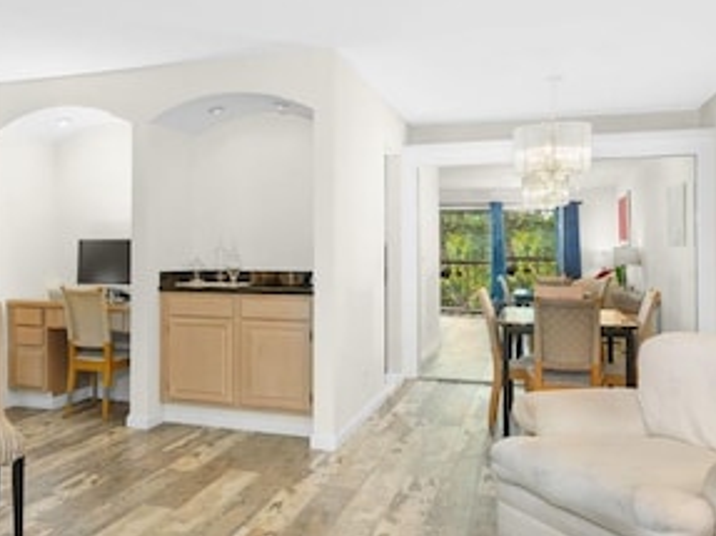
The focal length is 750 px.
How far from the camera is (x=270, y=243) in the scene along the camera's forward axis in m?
5.70

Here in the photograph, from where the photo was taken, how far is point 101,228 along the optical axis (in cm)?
609

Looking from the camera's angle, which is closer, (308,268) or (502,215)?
(308,268)

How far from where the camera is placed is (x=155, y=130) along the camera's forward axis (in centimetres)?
501

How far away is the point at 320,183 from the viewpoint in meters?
4.61

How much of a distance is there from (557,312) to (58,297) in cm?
363

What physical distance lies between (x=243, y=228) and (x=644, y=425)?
3226 millimetres

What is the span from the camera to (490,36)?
171 inches

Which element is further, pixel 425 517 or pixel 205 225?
pixel 205 225

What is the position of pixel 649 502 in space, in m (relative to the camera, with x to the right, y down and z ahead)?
(0.86, 0.71, 2.53)

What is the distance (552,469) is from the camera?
2.92m

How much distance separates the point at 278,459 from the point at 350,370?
0.92 m

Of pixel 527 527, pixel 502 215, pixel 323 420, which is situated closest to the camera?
pixel 527 527

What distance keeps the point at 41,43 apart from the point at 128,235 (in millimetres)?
2225

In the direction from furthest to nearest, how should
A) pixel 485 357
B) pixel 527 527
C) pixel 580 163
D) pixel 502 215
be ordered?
pixel 502 215 > pixel 485 357 > pixel 580 163 > pixel 527 527

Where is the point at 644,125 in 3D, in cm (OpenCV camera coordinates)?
(240, -125, 701)

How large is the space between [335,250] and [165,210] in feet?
4.34

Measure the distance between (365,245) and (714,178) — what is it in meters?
3.01

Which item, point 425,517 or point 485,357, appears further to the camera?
point 485,357

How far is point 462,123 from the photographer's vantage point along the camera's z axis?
7.29m

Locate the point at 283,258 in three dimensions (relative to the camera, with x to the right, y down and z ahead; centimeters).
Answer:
(-60, -8, 571)

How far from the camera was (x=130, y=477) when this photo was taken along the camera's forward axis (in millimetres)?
3852

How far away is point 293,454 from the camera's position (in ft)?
14.7
